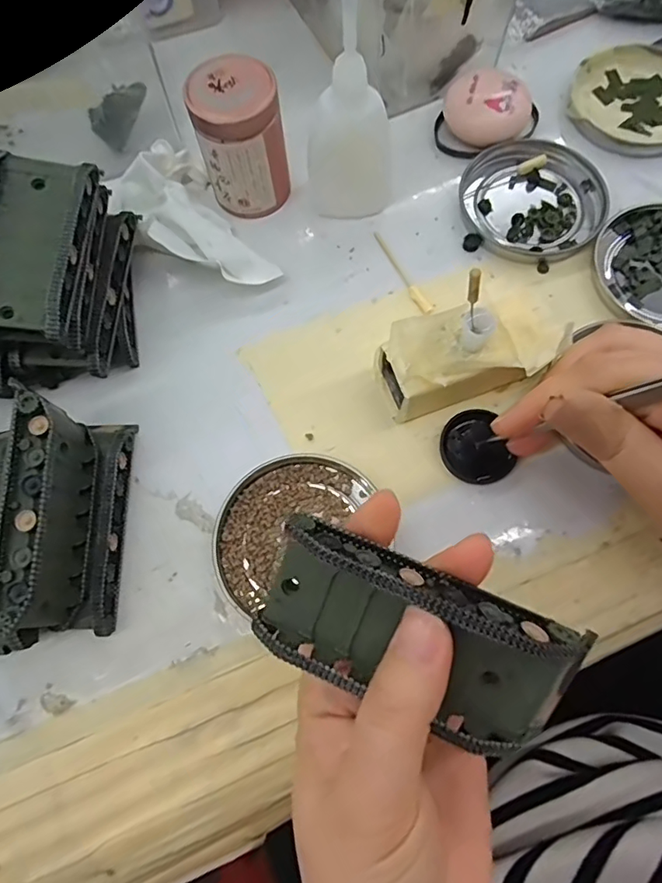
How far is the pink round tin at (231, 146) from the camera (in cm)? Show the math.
Edge pixels: (225, 54), (248, 218)
Real size ~ 8.8 cm
Apparent size = sqrt((248 - 225)**2 + (218 - 54)**2) = 166 px
Focal length ~ 530 px
Distance from the camera = focal length * real size / apparent size = 530 * 8.8 / 166 = 28.1 cm
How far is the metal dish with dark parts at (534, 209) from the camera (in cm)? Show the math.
Edge pixels: (458, 199), (610, 199)
Real size ~ 8.5 cm
Apparent size = 610 - 458 = 152 px
Distance from the camera = focal length * real size / apparent size = 530 * 8.5 / 152 = 29.6 cm
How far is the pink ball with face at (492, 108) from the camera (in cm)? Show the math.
Edge pixels: (435, 119), (538, 119)
Real size ~ 5.9 cm
Apparent size = 538 - 435 = 103 px
Distance from the camera = focal length * real size / apparent size = 530 * 5.9 / 103 = 30.4 cm
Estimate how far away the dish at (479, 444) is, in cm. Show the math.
Edge pixels: (440, 457), (517, 457)
Real size ~ 3.7 cm
Apparent size = 517 - 440 = 77 px
Distance from the camera = focal length * real size / apparent size = 530 * 3.7 / 77 = 25.5 cm
